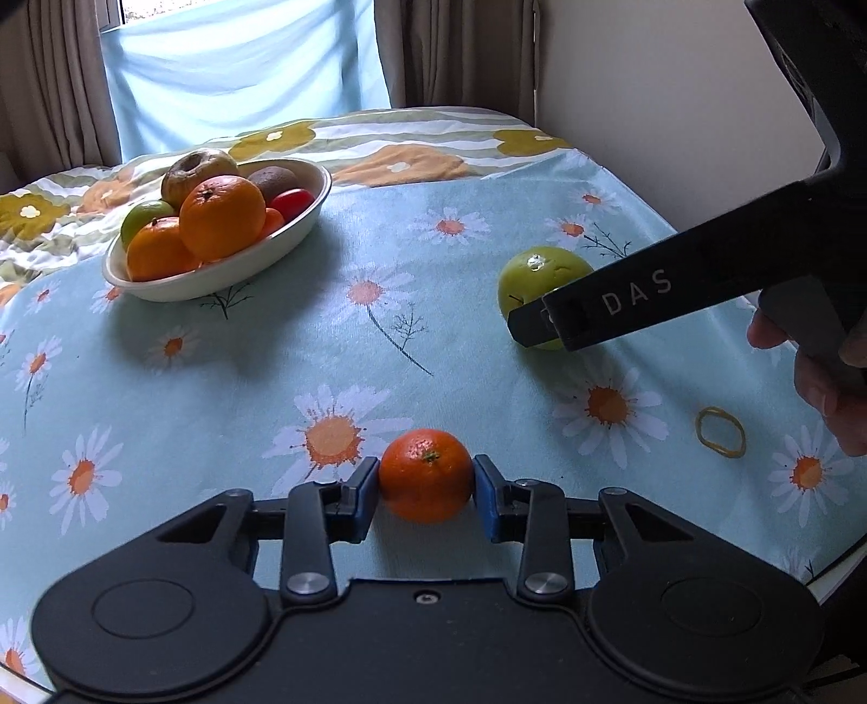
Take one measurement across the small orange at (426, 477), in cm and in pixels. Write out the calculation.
Real size ≈ 3.3 cm
Opposite edges: (426, 429), (426, 522)
Size in pixels = 522 − 429 = 93 px
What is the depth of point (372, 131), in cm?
93.8
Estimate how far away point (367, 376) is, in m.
0.202
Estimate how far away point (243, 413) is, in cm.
18.9
